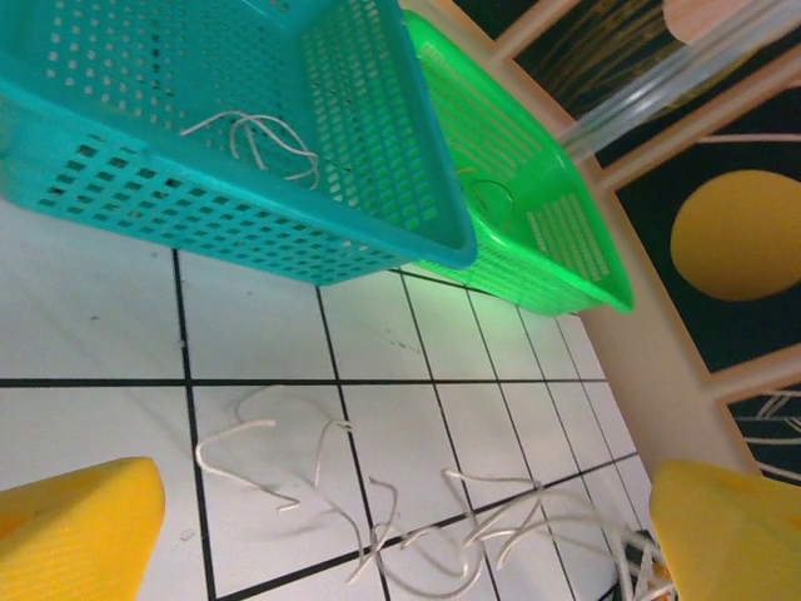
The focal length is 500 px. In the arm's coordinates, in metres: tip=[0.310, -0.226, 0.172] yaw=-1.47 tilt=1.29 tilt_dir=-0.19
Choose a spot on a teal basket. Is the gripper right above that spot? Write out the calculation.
Teal basket: pixel (107, 78)
Spot straight below the gripper: (87, 597)
Gap right in the picture ≈ -0.095 m, after correcting for the viewing angle (in raw pixels, the point is right of the landing spot)
Gap up in the picture ≈ 0.254 m
Picture right, in the arm's axes = (cos(yaw), sin(yaw)) = (cos(-1.47), sin(-1.47)) = (0.101, -0.995)
Picture up, in the arm's axes = (-sin(yaw), cos(yaw)) = (0.995, 0.101)
Move = gap right * picture right + gap up * picture up = -0.095 * (0.101, -0.995) + 0.254 * (0.995, 0.101) = (0.243, 0.120) m
Target = tip + move = (0.310, -0.226) + (0.243, 0.120) = (0.553, -0.106) m
Length of the move = sqrt(0.243^2 + 0.120^2) = 0.271 m
Lined up (within 0.02 m)? 0.271 >= 0.02, so no
